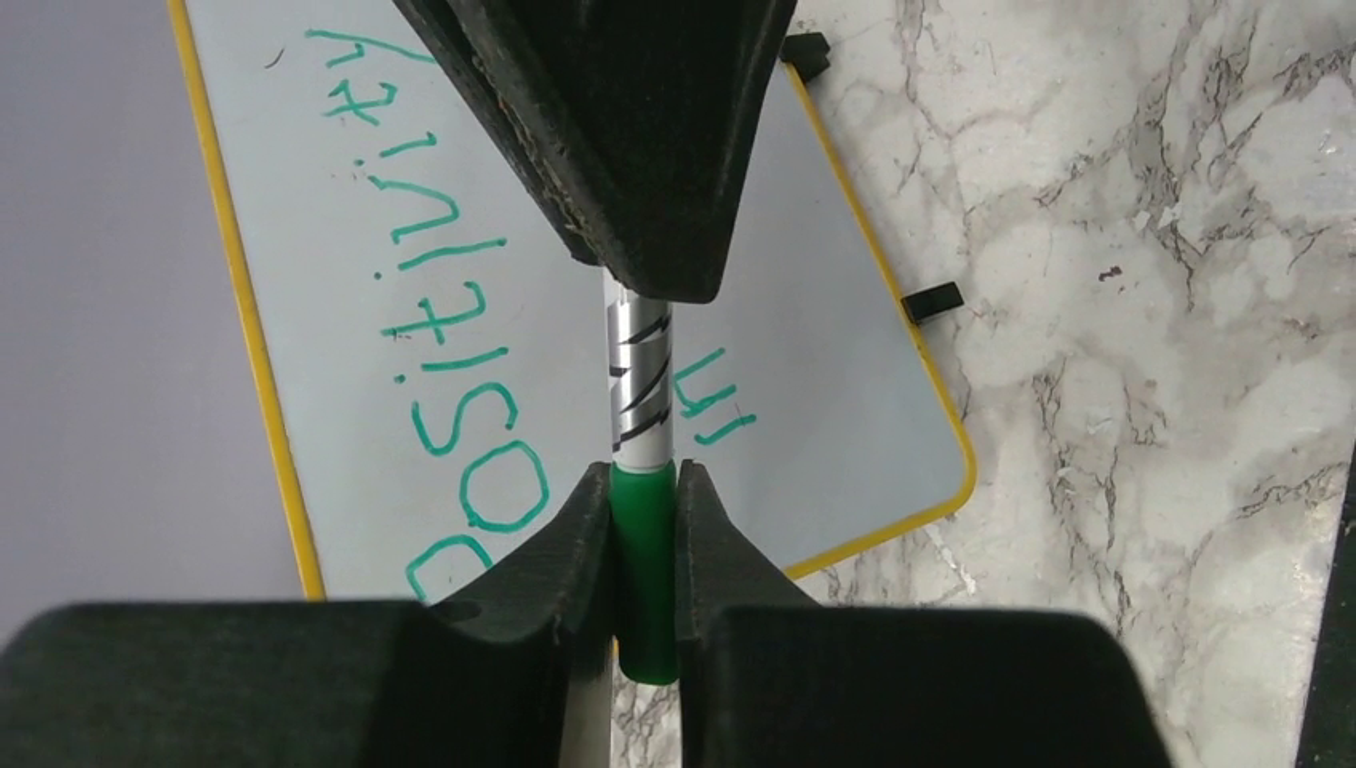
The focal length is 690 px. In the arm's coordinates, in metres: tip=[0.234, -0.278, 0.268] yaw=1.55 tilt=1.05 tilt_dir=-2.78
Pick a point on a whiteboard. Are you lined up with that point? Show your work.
Whiteboard: pixel (421, 304)
Where the gripper would land if lowered straight down: (897, 457)
Offset right in the image ≈ -0.143 m
Offset up in the image ≈ 0.060 m
Image right, in the arm's axes = (cos(yaw), sin(yaw)) = (cos(1.55), sin(1.55)) = (0.021, 1.000)
Image up, in the arm's axes = (-sin(yaw), cos(yaw)) = (-1.000, 0.021)
Move = offset right × image right + offset up × image up = -0.143 × (0.021, 1.000) + 0.060 × (-1.000, 0.021) = (-0.063, -0.142) m
Goal = tip + move = (0.234, -0.278) + (-0.063, -0.142) = (0.171, -0.420) m
Length of the move = √((-0.063)² + (-0.142)²) = 0.155 m
Lined up (within 0.02 m)? 0.155 ≥ 0.02, so no
